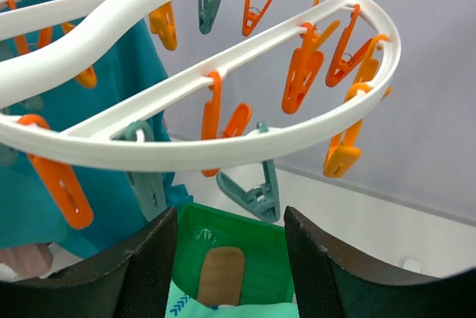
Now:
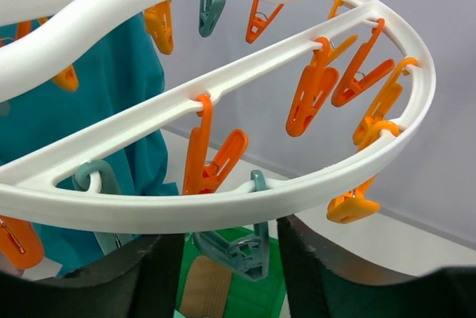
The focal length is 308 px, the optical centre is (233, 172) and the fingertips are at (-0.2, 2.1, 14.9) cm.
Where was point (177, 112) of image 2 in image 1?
[194, 85]
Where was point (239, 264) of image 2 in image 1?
[255, 206]
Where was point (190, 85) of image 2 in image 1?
[202, 65]
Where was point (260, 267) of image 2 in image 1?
[273, 207]
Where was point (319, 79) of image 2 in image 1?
[307, 60]
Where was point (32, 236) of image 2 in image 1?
[84, 200]
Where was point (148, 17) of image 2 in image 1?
[154, 17]
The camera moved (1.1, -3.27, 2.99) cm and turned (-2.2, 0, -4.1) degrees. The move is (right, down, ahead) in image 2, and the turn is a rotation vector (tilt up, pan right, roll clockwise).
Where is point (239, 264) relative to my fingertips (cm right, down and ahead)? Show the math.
Same point in image 1: (255, 206)
Lens distortion: small
Without the rotation = (255, 206) rotated by (2.2, 0, 4.1) degrees = (253, 196)
Parallax in y = 196 - 264 = -68 px
Pixels from centre = 196 - 172 = 24 px
Depth = (focal length * move down - pixels from centre * move ahead) / parallax = (308 * (-3.27) - 24 * 2.99) / (-68) = (-1007.16 - 71.76) / (-68) = -1078.92 / (-68) = 15.9 cm
Right of the camera = (x - centre x) * depth / focal length = (239 - 233) * 15.9 / 308 = 0.3 cm
Down from the camera = (y - centre y) * depth / focal length = (264 - 172) * 15.9 / 308 = 4.7 cm
Offset = (right, down, depth) - fingertips = (0.3, 4.7, 15.9) - (-0.2, 2.1, 14.9) = (0.5, 2.6, 1.0) cm
Would the fingertips close on that exact spot? no
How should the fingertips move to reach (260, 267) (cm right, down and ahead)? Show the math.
Same point in image 1: (273, 207)
Lens distortion: small
Without the rotation = (273, 207) rotated by (2.2, 0, 4.1) degrees = (271, 198)
Parallax in y = 198 - 267 = -69 px
Pixels from centre = 198 - 172 = 26 px
Depth = (focal length * move down - pixels from centre * move ahead) / parallax = (308 * (-3.27) - 26 * 2.99) / (-69) = (-1007.16 - 77.74) / (-69) = -1084.9 / (-69) = 15.7 cm
Right of the camera = (x - centre x) * depth / focal length = (260 - 233) * 15.7 / 308 = 1.4 cm
Down from the camera = (y - centre y) * depth / focal length = (267 - 172) * 15.7 / 308 = 4.8 cm
Offset = (right, down, depth) - fingertips = (1.4, 4.8, 15.7) - (-0.2, 2.1, 14.9) = (1.6, 2.7, 0.8) cm
Would the fingertips close on that exact spot? no
